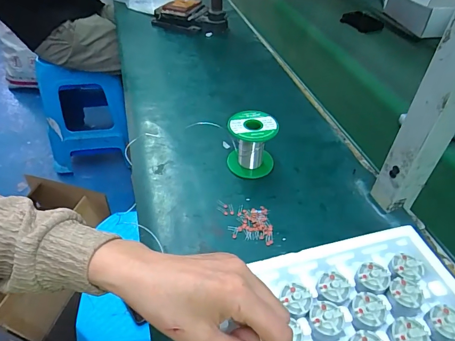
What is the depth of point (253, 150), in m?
0.466
